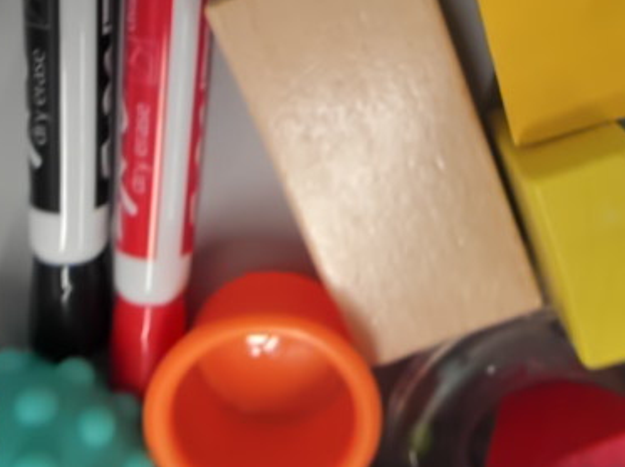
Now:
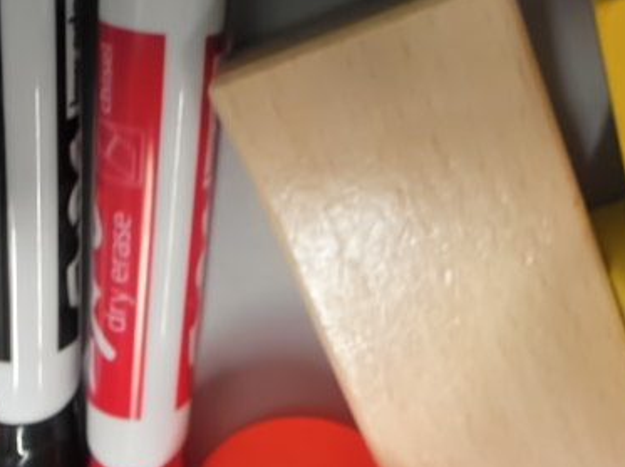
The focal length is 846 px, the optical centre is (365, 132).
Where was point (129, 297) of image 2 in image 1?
[148, 166]
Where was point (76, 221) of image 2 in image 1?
[107, 113]
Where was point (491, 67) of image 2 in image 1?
out of view
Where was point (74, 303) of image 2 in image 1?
[106, 175]
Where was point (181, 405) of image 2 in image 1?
[185, 254]
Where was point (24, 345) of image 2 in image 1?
[70, 203]
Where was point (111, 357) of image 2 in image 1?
[134, 213]
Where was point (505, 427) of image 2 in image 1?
[419, 260]
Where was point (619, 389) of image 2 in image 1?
[499, 230]
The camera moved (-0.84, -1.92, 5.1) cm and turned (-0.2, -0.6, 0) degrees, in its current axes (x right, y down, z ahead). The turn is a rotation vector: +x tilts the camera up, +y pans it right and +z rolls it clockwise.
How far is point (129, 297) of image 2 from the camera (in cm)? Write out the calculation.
Match in image 1: (148, 166)
Lens distortion: small
Corrected for the turn = (148, 166) rotated by (0.2, 0.6, 0) degrees = (157, 163)
Parallax in y = 163 − 297 = -134 px
Pixels from centre = 163 − 132 = 31 px
Depth = (focal length × move down − pixels from centre × move ahead) / parallax = (846 × (-1.92) − 31 × 5.1) / (-134) = (-1624.32 − 158.1) / (-134) = -1782.42 / (-134) = 13.3 cm
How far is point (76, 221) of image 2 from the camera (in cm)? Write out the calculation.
Match in image 1: (107, 113)
Lens distortion: small
Corrected for the turn = (107, 113) rotated by (0.2, 0.6, 0) degrees = (117, 110)
Parallax in y = 110 − 221 = -111 px
Pixels from centre = 110 − 132 = -22 px
Depth = (focal length × move down − pixels from centre × move ahead) / parallax = (846 × (-1.92) − (-22) × 5.1) / (-111) = (-1624.32 − (-112.2)) / (-111) = -1512.12 / (-111) = 13.6 cm
